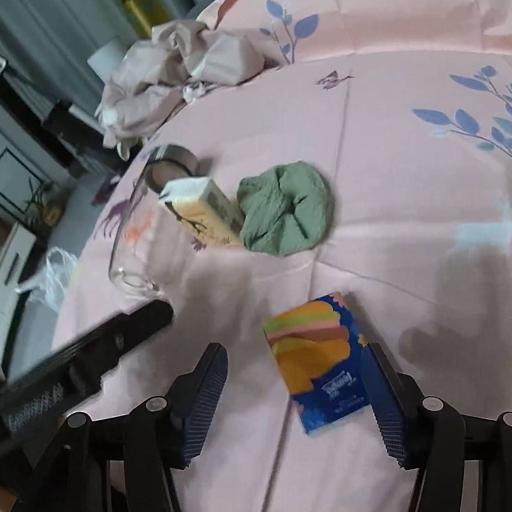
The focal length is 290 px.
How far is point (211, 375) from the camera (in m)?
0.095
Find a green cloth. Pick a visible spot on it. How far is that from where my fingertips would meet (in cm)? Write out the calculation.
Where the fingertips would meet: pixel (297, 353), depth ≈ 12.9 cm
Green cloth: pixel (285, 204), depth ≈ 22.6 cm
Ahead = object depth − fingertip depth = 22.6 − 12.9 = 9.7 cm
Right of the fingertips ≈ -0.9 cm
Down from the fingertips ≈ -9.3 cm
Total distance = √(ahead² + right² + down²) = √(9.7² + (-0.9)² + (-9.3)²) = 13.5 cm
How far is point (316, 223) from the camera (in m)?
0.214
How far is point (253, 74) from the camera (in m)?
0.431
